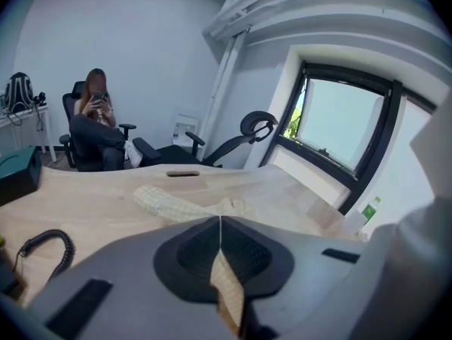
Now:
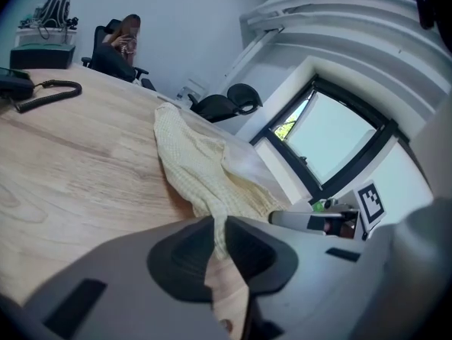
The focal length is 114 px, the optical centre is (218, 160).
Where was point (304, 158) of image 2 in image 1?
[324, 149]
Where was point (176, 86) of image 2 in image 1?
[168, 127]
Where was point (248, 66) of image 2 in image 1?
[231, 79]
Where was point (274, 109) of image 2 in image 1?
[279, 114]
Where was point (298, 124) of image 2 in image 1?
[304, 118]
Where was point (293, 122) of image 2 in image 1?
[299, 118]
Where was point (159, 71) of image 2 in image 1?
[145, 117]
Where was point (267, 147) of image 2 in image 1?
[284, 153]
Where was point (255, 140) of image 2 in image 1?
[269, 152]
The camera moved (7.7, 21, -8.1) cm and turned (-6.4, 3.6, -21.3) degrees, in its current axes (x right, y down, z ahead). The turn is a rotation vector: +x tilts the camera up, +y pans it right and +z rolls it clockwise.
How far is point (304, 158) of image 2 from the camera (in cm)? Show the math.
Match in image 1: (324, 149)
Lens distortion: too large to triangulate
Estimated depth ~ 110.3 cm
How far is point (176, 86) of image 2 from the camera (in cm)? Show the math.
Match in image 1: (168, 127)
Lens distortion: too large to triangulate
Estimated depth ~ 145.5 cm
